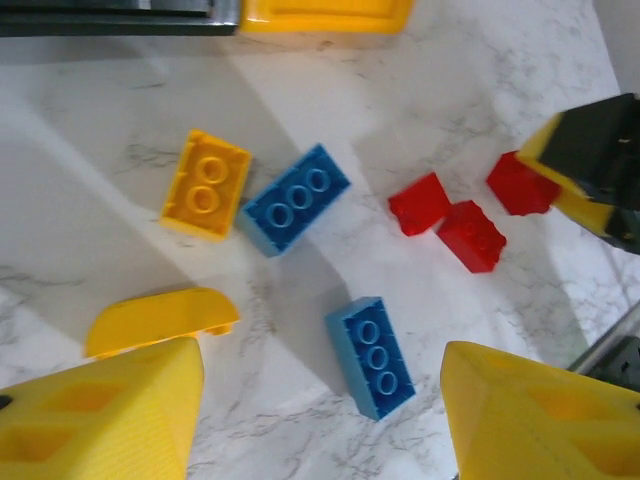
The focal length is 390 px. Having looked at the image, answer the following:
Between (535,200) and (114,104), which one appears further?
(535,200)

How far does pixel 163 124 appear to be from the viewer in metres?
0.21

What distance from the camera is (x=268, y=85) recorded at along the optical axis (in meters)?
0.24

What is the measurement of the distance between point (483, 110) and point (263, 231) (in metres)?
0.24

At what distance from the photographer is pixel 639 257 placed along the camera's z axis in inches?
17.38

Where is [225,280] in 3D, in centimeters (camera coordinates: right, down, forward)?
(-5.0, 2.3, 21.1)

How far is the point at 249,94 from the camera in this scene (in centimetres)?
23.2

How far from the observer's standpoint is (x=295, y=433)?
0.22 meters

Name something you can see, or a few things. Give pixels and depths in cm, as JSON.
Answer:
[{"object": "angled blue lego", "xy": [294, 198], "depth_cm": 21.7}, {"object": "loose yellow lego", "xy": [205, 184], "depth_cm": 19.2}]

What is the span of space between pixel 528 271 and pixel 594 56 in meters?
0.30

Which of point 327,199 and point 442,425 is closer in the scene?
point 327,199

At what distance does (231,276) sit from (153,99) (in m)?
0.10

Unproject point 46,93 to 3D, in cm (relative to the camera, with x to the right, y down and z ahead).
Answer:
(-12.8, -6.8, 18.2)

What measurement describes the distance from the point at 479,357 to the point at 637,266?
1.593 ft

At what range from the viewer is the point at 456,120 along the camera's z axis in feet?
1.05

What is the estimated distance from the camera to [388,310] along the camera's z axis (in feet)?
0.86

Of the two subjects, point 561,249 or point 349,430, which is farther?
point 561,249

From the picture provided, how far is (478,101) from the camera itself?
0.34m
